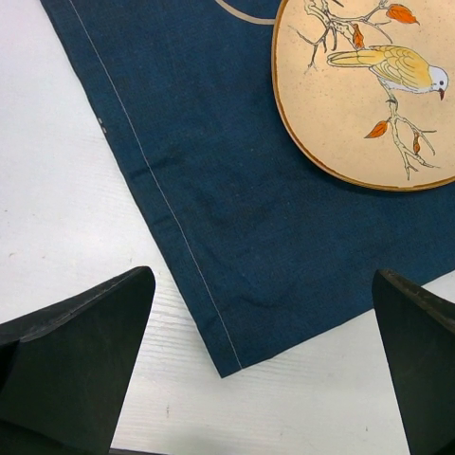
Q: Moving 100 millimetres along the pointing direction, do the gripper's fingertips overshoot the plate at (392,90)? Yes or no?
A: No
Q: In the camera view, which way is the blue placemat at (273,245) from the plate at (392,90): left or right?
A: left
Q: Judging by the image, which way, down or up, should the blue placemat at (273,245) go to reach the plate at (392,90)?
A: up
